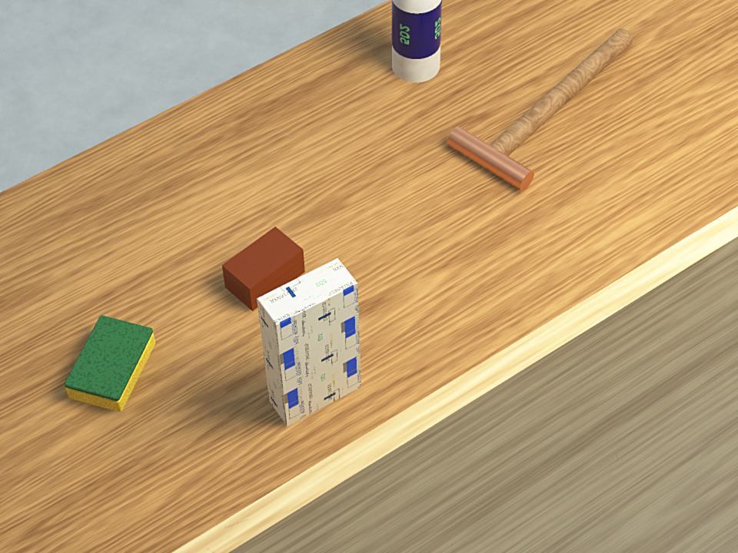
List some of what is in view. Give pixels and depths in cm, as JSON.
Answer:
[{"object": "box", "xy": [310, 341], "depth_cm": 149.7}, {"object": "hammer", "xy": [536, 117], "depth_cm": 182.0}]

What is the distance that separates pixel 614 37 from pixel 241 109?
1.555 ft

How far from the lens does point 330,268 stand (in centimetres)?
148.3

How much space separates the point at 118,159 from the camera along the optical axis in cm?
182.1

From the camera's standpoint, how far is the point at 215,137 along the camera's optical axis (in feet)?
6.04

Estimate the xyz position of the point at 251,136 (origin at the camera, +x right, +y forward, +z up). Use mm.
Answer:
(-142, 1840, 170)

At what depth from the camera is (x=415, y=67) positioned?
187.1cm

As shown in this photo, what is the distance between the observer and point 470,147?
1.79 meters

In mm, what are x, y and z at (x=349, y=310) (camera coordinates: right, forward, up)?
(-19, 1498, -34)

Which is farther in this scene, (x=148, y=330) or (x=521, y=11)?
(x=521, y=11)

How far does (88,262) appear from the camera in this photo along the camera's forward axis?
1725mm

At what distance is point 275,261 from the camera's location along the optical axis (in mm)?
1669

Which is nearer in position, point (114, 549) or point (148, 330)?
point (114, 549)

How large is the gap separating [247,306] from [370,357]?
0.15 metres

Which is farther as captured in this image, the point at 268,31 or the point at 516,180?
the point at 268,31

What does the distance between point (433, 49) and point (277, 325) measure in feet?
1.80

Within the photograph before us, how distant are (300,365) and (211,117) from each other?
0.46 m

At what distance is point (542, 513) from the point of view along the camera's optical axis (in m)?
1.20
